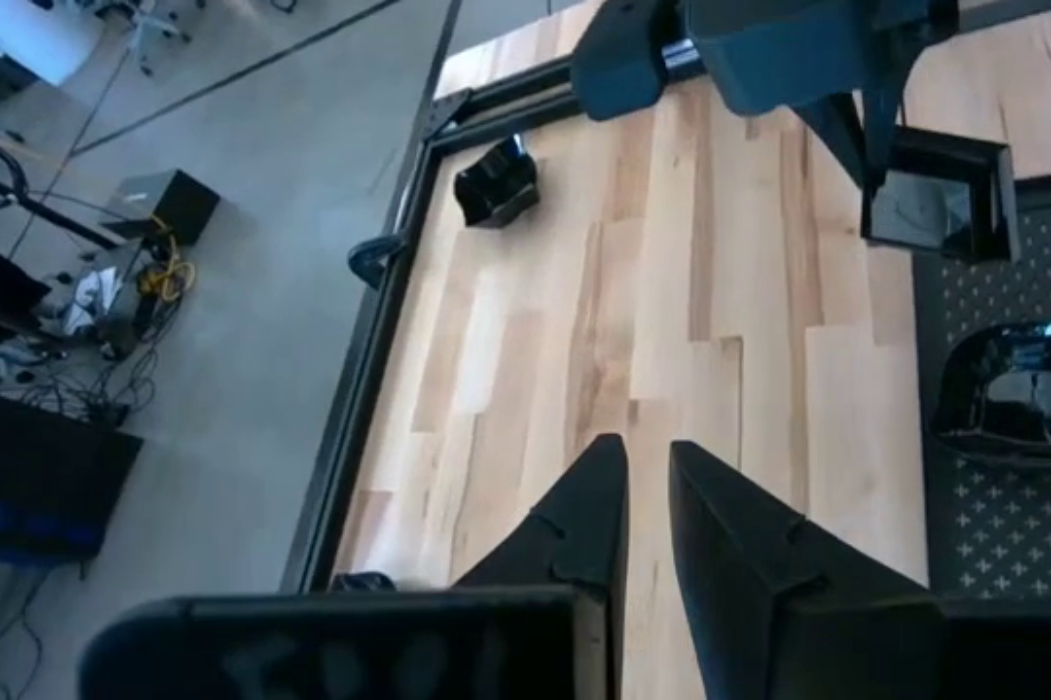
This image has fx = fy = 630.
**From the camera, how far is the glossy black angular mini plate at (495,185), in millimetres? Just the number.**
615

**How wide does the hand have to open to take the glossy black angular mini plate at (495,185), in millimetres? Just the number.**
84

